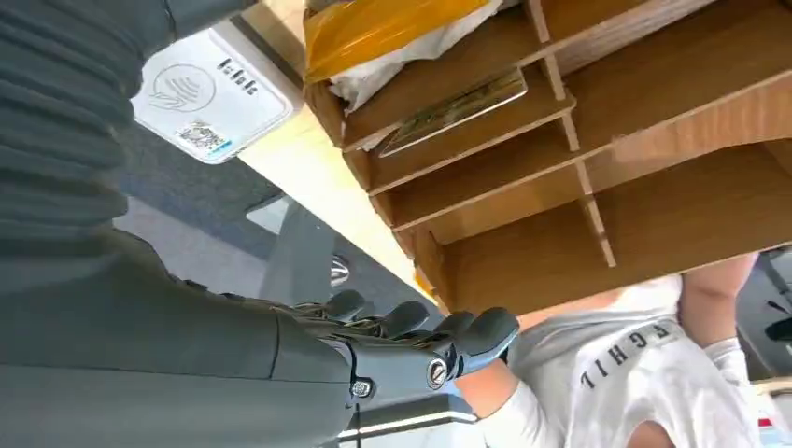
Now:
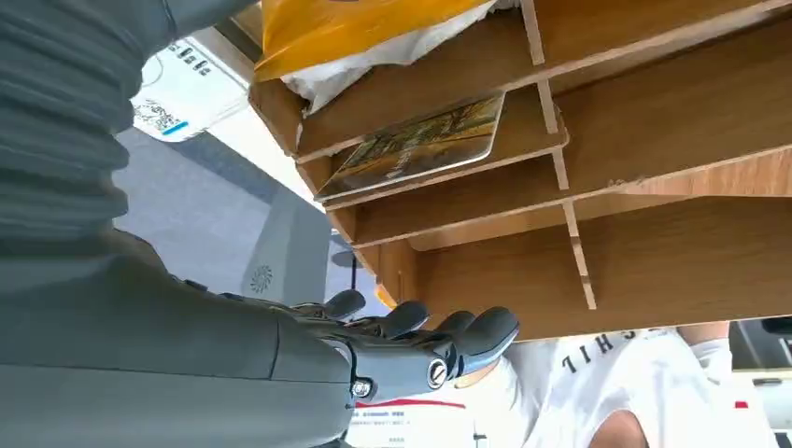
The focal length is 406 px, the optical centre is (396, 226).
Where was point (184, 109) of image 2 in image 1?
[229, 129]
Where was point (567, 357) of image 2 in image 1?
[584, 374]
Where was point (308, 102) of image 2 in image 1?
[349, 102]
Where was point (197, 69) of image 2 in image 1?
[246, 89]
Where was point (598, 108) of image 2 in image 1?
[591, 85]
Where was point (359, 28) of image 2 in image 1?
[396, 29]
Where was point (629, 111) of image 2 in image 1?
[618, 83]
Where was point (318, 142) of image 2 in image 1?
[363, 131]
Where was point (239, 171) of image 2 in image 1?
[235, 230]
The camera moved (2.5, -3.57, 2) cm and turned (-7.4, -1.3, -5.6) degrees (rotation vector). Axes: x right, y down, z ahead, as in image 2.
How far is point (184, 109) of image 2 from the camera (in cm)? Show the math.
Same point in image 1: (229, 129)
Lens distortion: small
With the camera's turn undone = (229, 129) rotated by (7.4, 1.3, 5.6) degrees = (246, 56)
Shift in x = 246 − 184 = 62 px
Pixels from centre = 246 − 396 = -150 px
Depth = (focal length × move right − pixels from centre × move ahead) ÷ shift = (406 × 2.5 − (-150) × 2) ÷ 62 = (1015 − (-300)) ÷ 62 = 1315 ÷ 62 = 21.2 cm
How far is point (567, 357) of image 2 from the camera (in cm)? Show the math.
Same point in image 1: (584, 374)
Lens distortion: small
With the camera's turn undone = (584, 374) rotated by (7.4, 1.3, 5.6) degrees = (575, 335)
Shift in y = 335 − 357 = -22 px
Pixels from centre = 335 − 226 = 109 px
Depth = (focal length × move down − pixels from centre × move ahead) ÷ shift = (406 × (-3.57) − 109 × 2) ÷ (-22) = (-1449.42 − 218) ÷ (-22) = -1667.42 ÷ (-22) = 75.8 cm
